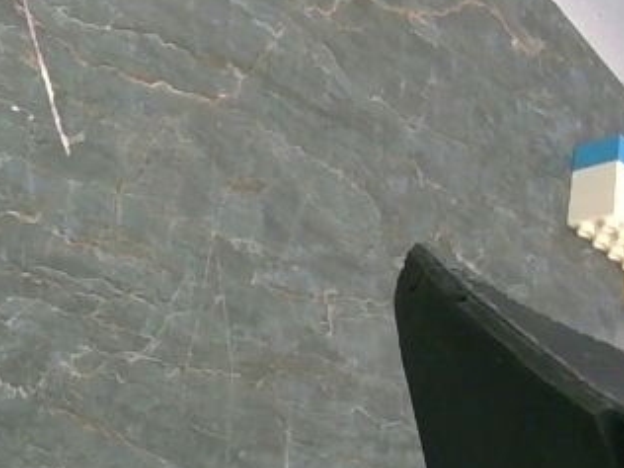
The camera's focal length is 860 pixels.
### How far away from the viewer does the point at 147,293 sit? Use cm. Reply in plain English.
From where the picture was taken, the point at 147,293 is about 34.6 cm away.

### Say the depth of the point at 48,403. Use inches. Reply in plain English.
From the viewpoint of this photo, the point at 48,403 is 12.2 in away.

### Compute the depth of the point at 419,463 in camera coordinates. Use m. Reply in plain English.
The camera is separated from the point at 419,463 by 0.430 m.

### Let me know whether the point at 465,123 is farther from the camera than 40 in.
no

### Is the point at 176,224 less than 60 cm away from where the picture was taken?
yes

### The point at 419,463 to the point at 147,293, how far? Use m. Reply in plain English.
distance from the point at 419,463 to the point at 147,293 is roughly 0.167 m

